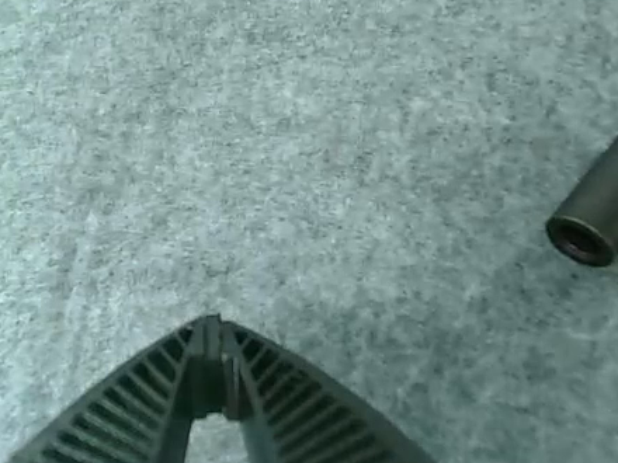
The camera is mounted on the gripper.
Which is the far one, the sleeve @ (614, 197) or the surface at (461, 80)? surface at (461, 80)
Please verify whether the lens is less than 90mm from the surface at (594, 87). No
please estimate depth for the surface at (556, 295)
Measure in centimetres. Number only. 16.9
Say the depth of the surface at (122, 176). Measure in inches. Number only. 7.2
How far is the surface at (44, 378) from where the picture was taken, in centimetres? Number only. 16.2
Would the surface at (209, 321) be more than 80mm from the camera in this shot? Yes
